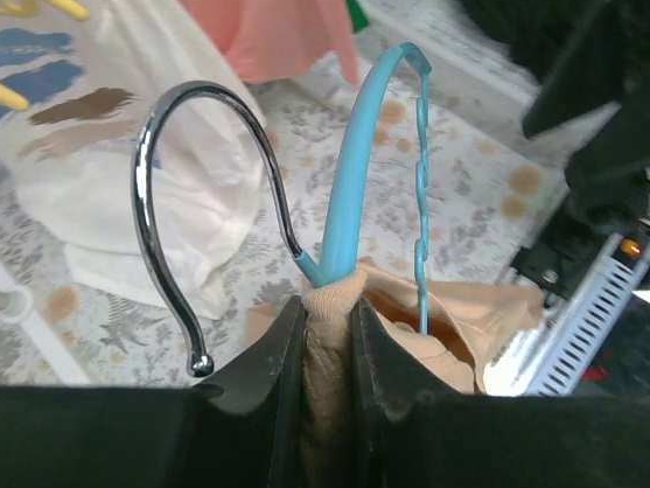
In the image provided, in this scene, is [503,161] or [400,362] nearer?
[400,362]

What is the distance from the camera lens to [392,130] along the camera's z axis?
2.066 ft

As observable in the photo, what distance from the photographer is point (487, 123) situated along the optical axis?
607mm

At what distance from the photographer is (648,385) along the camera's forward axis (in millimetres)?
482

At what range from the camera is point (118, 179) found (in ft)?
2.146

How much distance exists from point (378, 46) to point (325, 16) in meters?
0.247

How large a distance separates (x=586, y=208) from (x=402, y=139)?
0.263 metres

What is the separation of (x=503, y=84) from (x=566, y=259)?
254 mm

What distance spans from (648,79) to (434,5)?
0.578 m

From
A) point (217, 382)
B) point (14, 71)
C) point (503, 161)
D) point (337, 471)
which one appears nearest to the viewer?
point (217, 382)

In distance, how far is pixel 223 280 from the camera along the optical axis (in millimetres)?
612

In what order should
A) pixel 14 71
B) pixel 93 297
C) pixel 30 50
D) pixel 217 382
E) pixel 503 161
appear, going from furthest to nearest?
pixel 93 297, pixel 503 161, pixel 14 71, pixel 30 50, pixel 217 382

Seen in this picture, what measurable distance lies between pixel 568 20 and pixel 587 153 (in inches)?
18.76

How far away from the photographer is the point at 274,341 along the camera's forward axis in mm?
104

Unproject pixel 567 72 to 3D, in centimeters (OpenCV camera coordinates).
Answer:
(12.1, -8.6, 22.3)

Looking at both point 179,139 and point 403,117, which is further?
point 403,117

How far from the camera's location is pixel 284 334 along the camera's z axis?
108mm

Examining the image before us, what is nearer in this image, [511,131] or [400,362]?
[400,362]

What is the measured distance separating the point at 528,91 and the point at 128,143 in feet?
1.781

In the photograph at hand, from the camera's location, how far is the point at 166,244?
61.3 cm

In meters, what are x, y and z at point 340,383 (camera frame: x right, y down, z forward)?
(0.004, 0.035, 0.113)

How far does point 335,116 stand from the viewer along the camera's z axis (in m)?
0.653

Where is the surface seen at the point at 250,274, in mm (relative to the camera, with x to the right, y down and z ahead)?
(-99, 41, 608)
